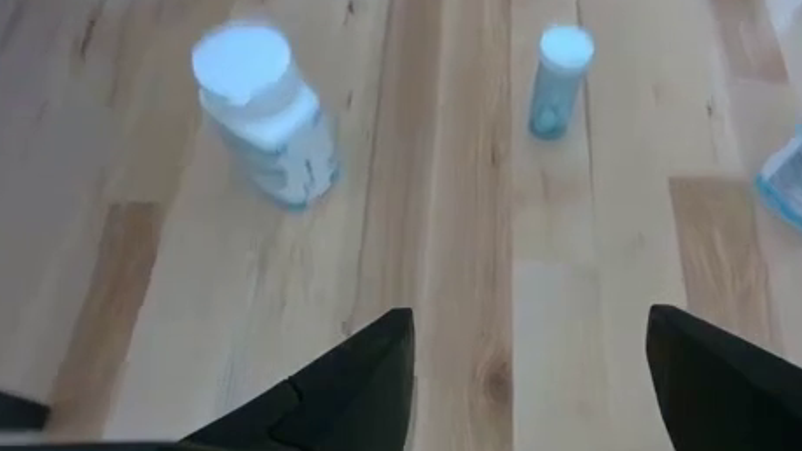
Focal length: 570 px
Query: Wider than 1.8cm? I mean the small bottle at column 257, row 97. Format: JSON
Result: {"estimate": true}
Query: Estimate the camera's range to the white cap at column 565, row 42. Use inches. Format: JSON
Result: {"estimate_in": 10.7}
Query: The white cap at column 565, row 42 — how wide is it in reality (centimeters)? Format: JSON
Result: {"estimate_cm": 2.5}
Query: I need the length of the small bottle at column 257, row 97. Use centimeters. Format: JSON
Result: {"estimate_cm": 8.9}
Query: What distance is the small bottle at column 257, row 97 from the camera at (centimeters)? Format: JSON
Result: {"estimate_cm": 22.3}
